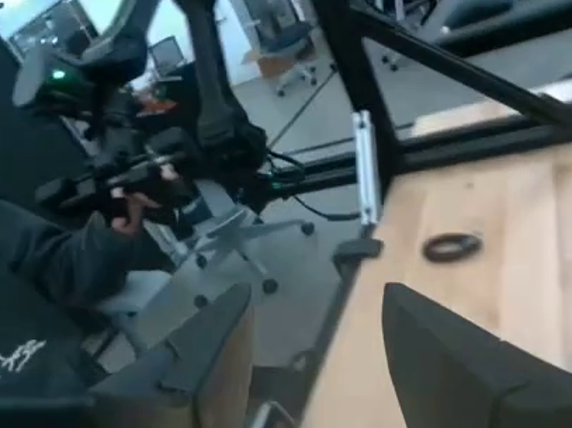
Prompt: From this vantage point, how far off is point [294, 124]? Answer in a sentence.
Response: Point [294, 124] sits 3.731 m from the camera.

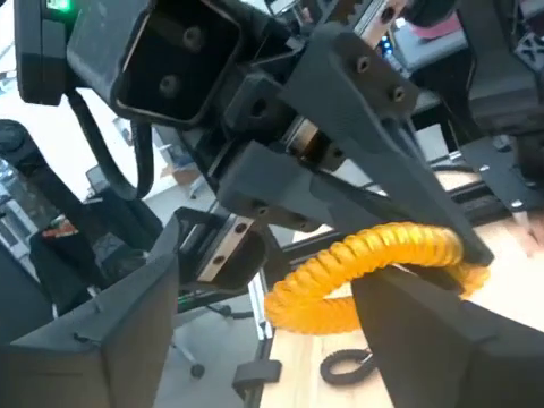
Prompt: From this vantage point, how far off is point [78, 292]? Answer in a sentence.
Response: Point [78, 292] sits 1.478 m from the camera.

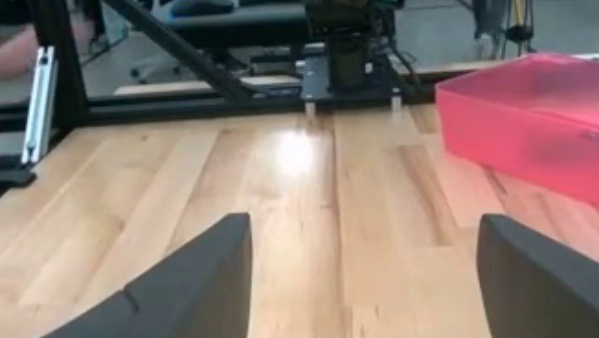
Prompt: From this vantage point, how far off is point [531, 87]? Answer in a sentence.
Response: Point [531, 87] sits 0.671 m from the camera.

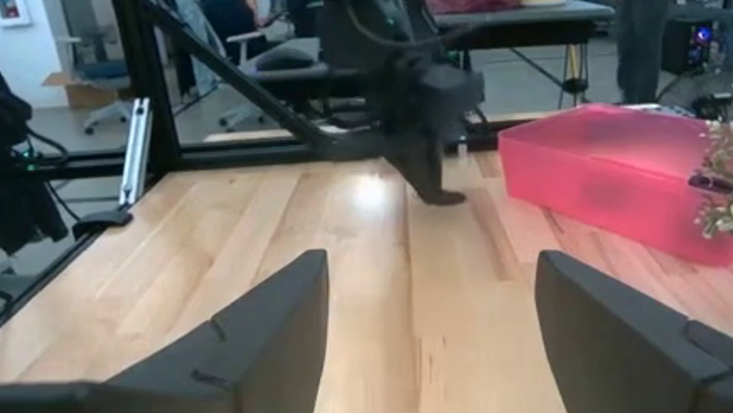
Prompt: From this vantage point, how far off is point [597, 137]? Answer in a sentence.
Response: Point [597, 137] sits 0.670 m from the camera.

